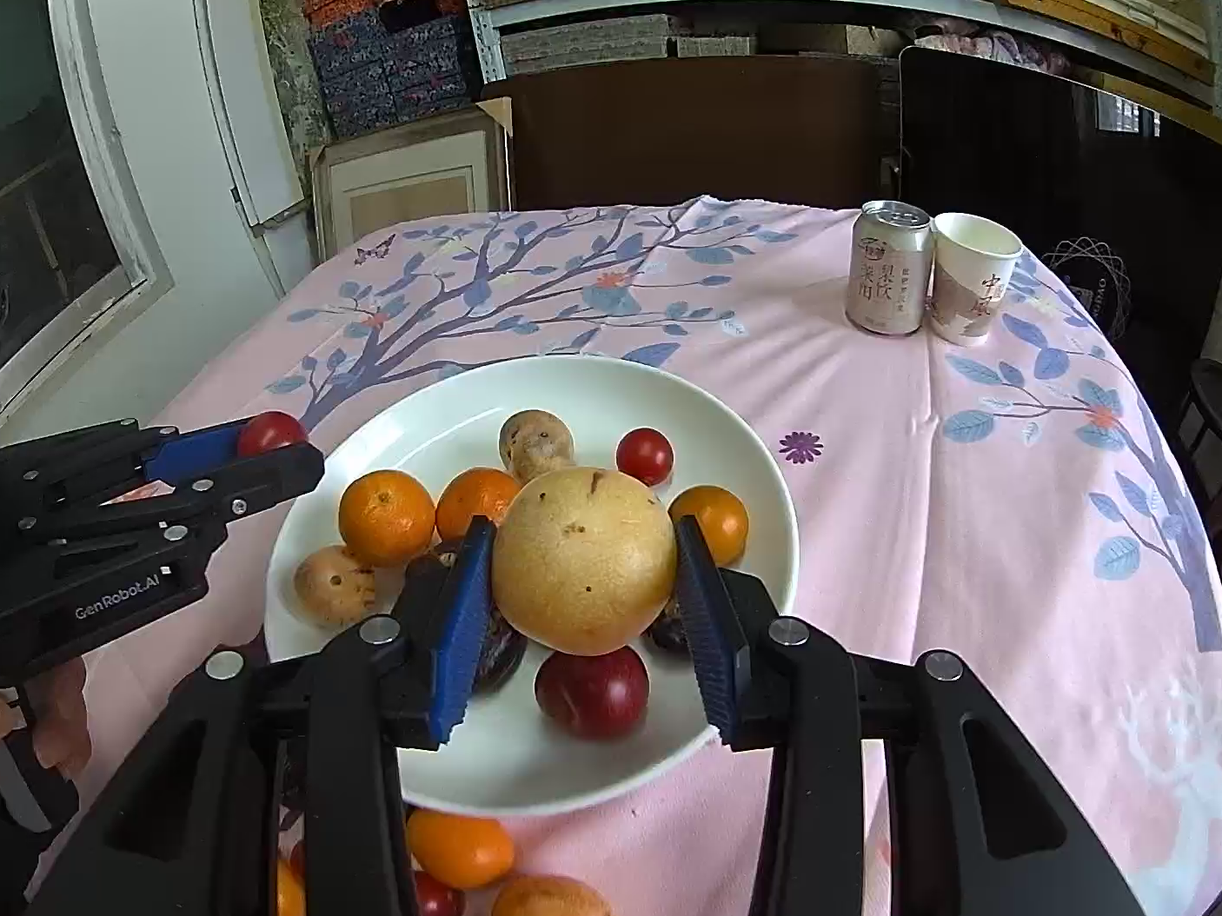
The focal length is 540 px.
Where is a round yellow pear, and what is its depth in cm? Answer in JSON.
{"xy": [585, 541], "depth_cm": 10.1}
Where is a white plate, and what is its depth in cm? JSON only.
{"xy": [508, 761], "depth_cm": 17.4}
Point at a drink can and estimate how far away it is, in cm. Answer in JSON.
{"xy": [889, 267], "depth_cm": 32.8}
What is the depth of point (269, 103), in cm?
117.1
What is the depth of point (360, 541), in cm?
22.4
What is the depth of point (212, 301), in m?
1.168
